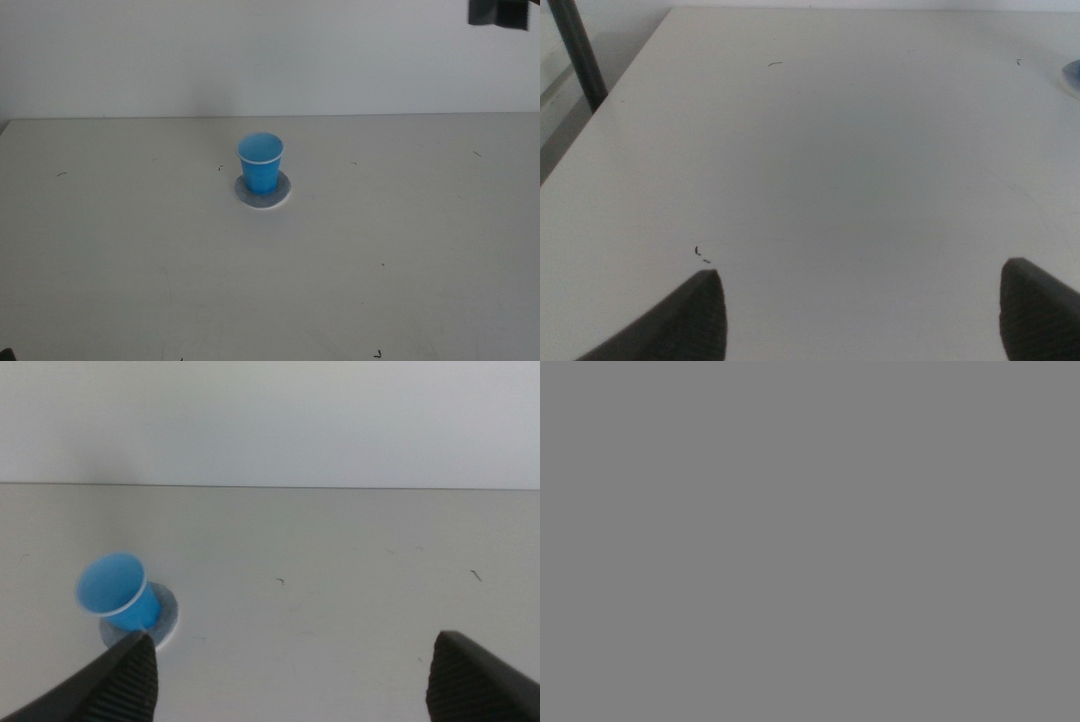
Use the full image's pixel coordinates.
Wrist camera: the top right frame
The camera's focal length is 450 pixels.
**what in-plane offset gets the end effector aligned with the dark post at pixel (577, 55) in the wrist cam view
In centimetres, please.**
22.7 centimeters to the left, then 3.5 centimeters up

**would 40 centimeters of forward travel leave the gripper short of the dark post at pixel (577, 55)
Return a boolean.**
False

